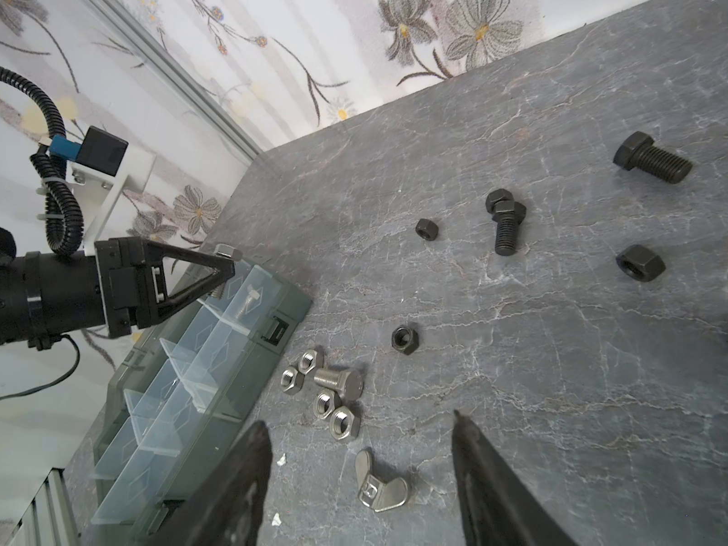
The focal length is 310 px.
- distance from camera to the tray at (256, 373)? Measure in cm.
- 33.8 cm
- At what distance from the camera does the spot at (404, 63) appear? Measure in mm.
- 490 mm
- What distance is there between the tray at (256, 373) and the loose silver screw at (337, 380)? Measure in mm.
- 110 mm
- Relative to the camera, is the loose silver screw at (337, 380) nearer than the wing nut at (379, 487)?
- nope
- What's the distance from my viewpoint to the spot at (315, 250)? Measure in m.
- 0.424 m
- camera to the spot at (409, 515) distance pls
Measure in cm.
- 21.3 cm
